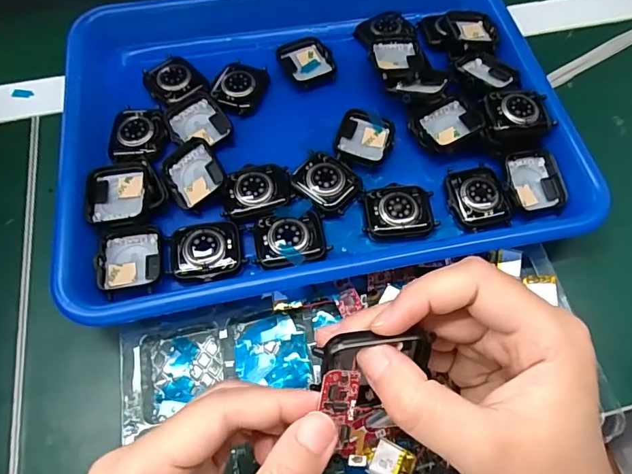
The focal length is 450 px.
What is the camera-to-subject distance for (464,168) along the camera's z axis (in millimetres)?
302

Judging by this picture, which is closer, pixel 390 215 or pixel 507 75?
pixel 390 215

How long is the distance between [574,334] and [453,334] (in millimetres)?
42

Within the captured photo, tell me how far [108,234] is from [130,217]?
0.017m

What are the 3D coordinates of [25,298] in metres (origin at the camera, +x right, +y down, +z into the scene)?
(-0.181, 0.039, 0.289)

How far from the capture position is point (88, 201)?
27.9cm

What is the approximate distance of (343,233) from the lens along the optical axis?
289 mm

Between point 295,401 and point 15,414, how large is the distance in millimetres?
193

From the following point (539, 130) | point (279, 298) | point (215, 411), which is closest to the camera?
point (215, 411)

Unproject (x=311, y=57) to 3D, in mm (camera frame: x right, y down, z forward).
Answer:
(-3, -140, 349)

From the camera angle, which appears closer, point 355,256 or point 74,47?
point 355,256

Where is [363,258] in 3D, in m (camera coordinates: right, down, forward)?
(0.030, 0.013, 0.280)

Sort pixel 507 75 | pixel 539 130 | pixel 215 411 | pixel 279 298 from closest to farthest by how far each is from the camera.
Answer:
pixel 215 411
pixel 279 298
pixel 539 130
pixel 507 75

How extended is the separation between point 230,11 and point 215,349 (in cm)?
27.5

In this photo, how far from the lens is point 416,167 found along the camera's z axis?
0.308m

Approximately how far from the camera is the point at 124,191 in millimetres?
289

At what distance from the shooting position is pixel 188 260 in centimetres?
26.8

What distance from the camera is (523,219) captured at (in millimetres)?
284

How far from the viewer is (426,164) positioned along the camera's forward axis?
308 millimetres

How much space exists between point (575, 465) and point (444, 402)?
52mm

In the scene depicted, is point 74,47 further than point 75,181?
Yes

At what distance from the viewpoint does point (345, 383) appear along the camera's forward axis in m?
0.166

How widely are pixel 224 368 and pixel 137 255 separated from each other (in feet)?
0.283
